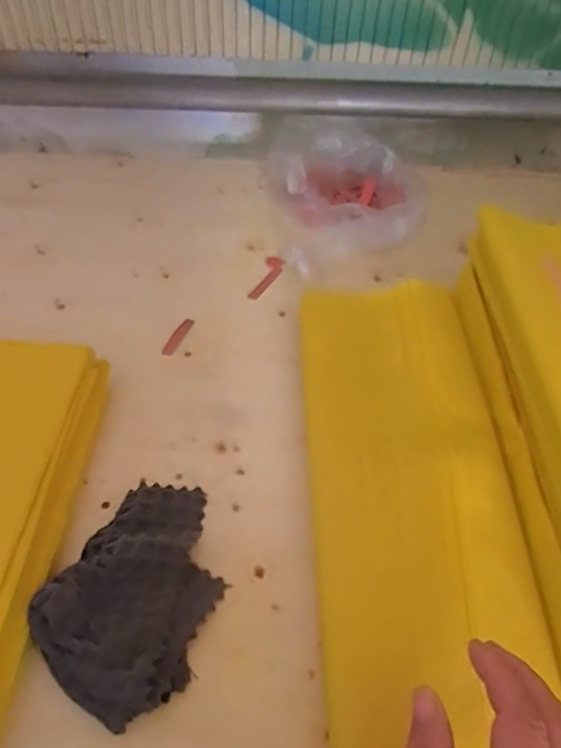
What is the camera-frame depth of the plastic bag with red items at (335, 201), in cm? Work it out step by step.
Edges: (270, 189), (425, 190)
Real size parallel to the image plane ≈ 16.5 cm
Size in pixels = √((425 - 270)² + (190 - 189)²) = 155 px
Focal length ≈ 600 px
Depth = focal length × real size / size in pixels = 600 × 16.5 / 155 = 63.9 cm
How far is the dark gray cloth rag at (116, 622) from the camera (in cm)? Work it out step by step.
Edges: (206, 495), (49, 667)
Real size parallel to the image plane ≈ 15.4 cm
Size in pixels = √((206 - 49)² + (667 - 495)²) = 233 px
Depth = focal length × real size / size in pixels = 600 × 15.4 / 233 = 39.7 cm
